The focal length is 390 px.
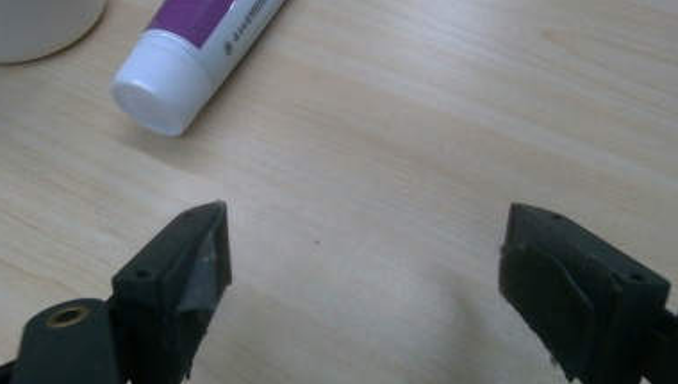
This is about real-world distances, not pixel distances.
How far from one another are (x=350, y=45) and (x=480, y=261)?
0.101m

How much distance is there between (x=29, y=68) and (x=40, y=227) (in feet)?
0.253

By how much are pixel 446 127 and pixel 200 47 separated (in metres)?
0.091

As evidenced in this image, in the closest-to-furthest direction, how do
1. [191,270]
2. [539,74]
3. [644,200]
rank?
[191,270] → [644,200] → [539,74]

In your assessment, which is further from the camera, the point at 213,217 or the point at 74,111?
the point at 74,111

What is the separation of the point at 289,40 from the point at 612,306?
0.486 feet

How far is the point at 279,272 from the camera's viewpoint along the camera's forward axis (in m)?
0.121

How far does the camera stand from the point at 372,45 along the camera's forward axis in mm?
164

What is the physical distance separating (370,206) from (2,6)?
15.0 cm

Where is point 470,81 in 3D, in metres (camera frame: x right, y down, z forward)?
(0.052, -0.044, 0.155)

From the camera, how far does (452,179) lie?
0.135 m

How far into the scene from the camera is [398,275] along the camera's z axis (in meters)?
0.120

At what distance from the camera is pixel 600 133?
0.471 feet

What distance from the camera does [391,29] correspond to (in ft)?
0.552

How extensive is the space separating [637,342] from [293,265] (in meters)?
0.086

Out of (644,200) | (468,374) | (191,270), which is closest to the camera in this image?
(191,270)

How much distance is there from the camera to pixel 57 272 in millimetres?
120

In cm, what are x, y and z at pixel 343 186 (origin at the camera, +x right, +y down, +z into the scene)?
(0.1, -0.2, 13.4)

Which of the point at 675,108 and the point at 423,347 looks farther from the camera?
the point at 675,108

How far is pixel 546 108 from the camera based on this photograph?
149 millimetres

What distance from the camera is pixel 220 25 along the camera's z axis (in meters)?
0.135

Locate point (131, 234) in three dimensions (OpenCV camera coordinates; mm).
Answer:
(-69, 14, 126)
